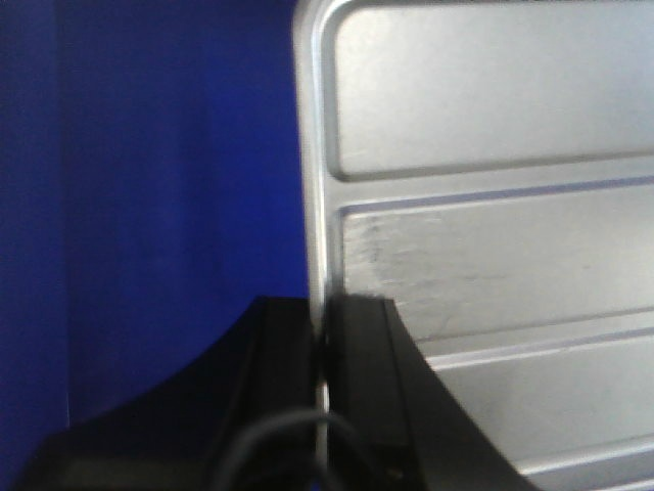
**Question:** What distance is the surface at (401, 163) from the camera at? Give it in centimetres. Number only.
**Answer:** 12.6

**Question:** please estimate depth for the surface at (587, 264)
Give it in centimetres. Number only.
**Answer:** 14.4

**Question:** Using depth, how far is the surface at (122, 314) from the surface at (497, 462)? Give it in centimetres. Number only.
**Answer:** 25.8

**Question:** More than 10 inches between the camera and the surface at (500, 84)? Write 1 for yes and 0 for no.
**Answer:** 0

